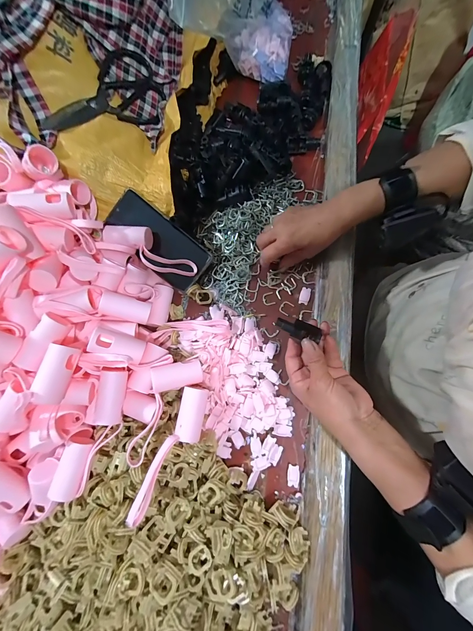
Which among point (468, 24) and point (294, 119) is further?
point (468, 24)

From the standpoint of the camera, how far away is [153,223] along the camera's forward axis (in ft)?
1.289

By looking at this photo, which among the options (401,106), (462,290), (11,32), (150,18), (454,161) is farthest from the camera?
(401,106)

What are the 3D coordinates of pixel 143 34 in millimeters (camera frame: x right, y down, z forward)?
(-150, -453, 413)

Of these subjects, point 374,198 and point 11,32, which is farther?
point 11,32

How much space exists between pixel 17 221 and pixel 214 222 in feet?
0.829

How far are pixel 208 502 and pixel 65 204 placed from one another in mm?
403

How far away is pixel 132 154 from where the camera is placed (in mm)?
406

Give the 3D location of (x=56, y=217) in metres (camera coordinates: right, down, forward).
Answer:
(-0.224, -0.121, 0.319)

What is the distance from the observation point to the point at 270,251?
34.6 cm

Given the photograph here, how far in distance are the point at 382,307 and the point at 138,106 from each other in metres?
0.515

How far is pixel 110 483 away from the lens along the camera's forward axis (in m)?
0.304

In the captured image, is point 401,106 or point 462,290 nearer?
point 462,290

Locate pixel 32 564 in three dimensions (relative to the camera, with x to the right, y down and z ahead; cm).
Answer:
(-25.1, 30.7, 31.6)

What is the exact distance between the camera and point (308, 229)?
317 mm

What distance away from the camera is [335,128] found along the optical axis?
40.5 centimetres

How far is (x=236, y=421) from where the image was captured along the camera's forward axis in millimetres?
340

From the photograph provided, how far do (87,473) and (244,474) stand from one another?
190mm

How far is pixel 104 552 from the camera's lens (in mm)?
291

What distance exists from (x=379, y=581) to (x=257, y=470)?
0.307 m

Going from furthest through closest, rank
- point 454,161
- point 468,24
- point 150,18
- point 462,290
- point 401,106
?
point 401,106 → point 468,24 → point 150,18 → point 454,161 → point 462,290

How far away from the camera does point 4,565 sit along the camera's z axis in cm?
30.8

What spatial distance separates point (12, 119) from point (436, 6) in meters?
1.256
